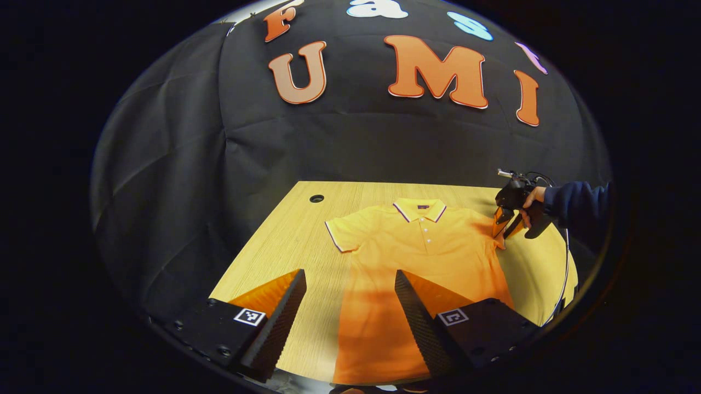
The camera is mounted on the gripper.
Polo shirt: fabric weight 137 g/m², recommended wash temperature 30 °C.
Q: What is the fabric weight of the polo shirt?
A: 137 g/m²
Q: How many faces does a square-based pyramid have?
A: Five faces
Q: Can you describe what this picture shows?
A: A fisheye view shows a yellow-orange polo shirt laid on a wooden table, with gripper jaws in front, a hand holding another gripper at the right, and big colorful letters on a dark cloth backdrop.
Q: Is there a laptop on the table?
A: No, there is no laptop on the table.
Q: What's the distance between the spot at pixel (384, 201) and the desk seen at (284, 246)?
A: Roughly 37.6 centimetres.
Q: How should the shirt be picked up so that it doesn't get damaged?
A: Grip the fabric gently by a sleeve or hem and lift slowly so it doesn't stretch or snag.
